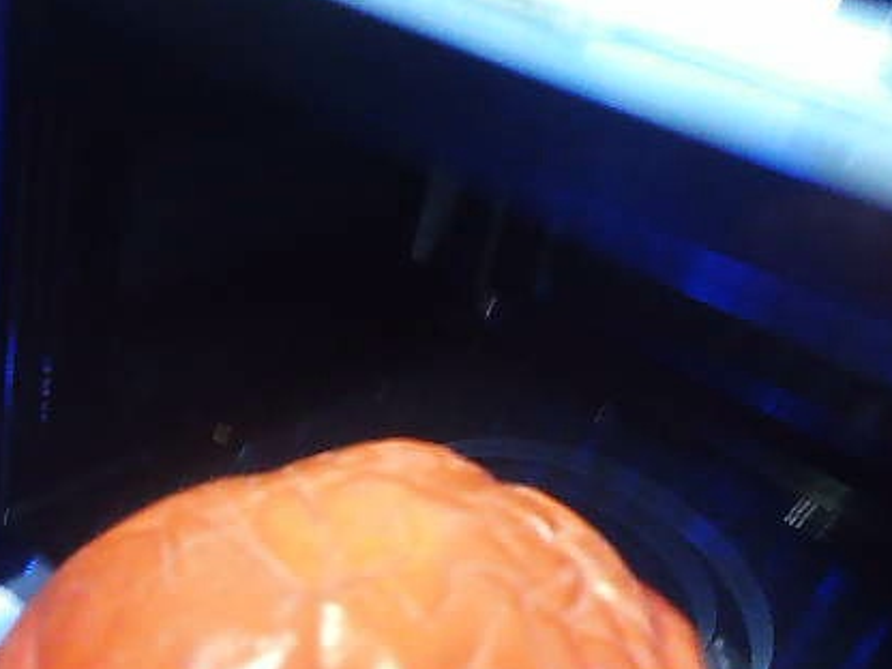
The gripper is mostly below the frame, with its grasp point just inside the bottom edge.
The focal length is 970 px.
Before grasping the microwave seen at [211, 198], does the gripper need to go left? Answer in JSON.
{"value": true}
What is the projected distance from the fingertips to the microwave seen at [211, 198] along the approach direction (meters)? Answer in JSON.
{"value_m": 0.27}
